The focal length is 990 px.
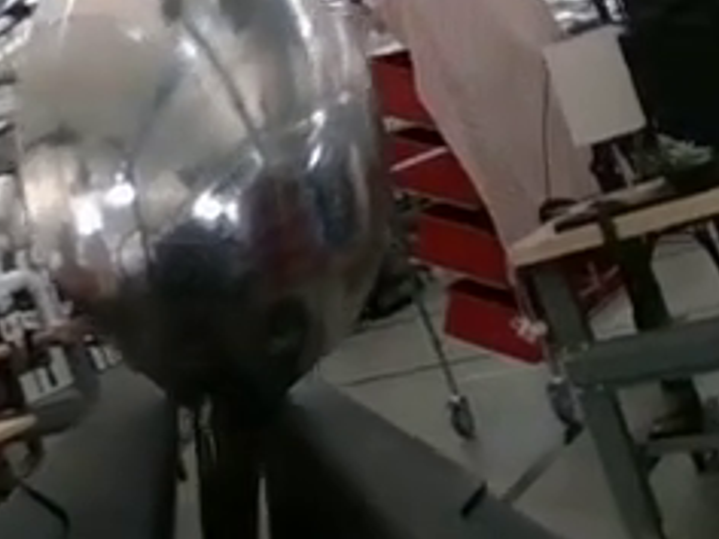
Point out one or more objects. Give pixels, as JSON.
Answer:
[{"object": "shiny silver metal spoon", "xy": [199, 178]}]

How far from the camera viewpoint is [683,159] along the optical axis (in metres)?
2.58

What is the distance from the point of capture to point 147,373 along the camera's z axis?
0.323ft

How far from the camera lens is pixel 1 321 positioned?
3.46 metres

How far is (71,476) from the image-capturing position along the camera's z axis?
0.07 meters

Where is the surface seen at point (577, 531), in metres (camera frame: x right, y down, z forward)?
(0.563, 0.708, 2.901)

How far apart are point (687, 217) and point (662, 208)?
5.0cm

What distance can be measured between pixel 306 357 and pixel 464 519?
0.03 m

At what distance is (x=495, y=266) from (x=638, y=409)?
1.10 meters

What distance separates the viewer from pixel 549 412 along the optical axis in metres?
4.01

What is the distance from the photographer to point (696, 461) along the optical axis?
10.018ft

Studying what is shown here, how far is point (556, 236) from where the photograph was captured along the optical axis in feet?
8.20

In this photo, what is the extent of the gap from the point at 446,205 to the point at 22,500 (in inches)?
150.26

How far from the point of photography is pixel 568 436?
3.67 metres

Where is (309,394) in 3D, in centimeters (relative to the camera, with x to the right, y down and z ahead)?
(-0.5, 1.2, 9.8)
